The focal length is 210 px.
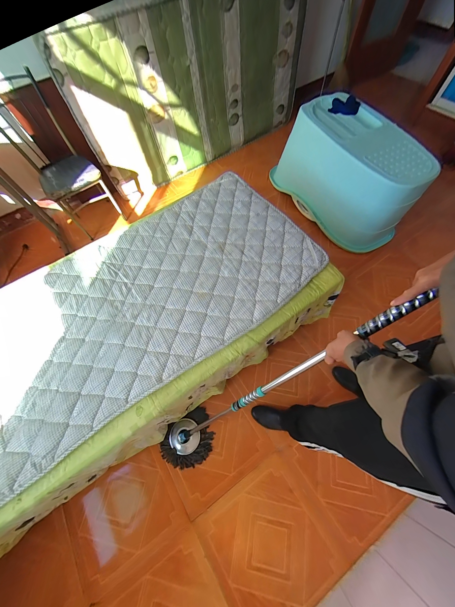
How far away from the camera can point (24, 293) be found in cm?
103.6

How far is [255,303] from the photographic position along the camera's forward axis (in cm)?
96.3

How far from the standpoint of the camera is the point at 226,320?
0.94 meters

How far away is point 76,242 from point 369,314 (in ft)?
7.17

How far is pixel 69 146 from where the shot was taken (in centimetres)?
157.4

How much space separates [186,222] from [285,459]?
4.364 feet

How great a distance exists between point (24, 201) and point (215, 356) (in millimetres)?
1746

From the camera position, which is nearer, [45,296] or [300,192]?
[45,296]

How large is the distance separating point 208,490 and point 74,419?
680 mm

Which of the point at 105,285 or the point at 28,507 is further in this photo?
the point at 105,285

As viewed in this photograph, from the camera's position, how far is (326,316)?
1269 millimetres

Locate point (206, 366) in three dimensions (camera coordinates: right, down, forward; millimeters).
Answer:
(-87, 258, 871)

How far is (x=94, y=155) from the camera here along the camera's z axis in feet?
5.22

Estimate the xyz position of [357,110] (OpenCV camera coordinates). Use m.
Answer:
(0.867, -1.283, 1.414)

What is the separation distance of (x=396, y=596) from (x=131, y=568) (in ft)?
3.22

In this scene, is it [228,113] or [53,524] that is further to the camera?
[228,113]

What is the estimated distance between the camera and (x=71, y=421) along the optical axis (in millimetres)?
789

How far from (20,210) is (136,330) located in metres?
1.63

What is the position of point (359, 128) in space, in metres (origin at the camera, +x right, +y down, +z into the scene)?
(0.855, -1.132, 1.374)

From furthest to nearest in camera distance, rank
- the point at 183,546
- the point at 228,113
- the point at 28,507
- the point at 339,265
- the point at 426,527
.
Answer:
the point at 228,113, the point at 339,265, the point at 183,546, the point at 426,527, the point at 28,507

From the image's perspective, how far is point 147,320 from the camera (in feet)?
3.14

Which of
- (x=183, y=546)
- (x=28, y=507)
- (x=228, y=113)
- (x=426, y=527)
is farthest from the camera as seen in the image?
(x=228, y=113)

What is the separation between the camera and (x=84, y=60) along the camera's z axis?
3.830ft
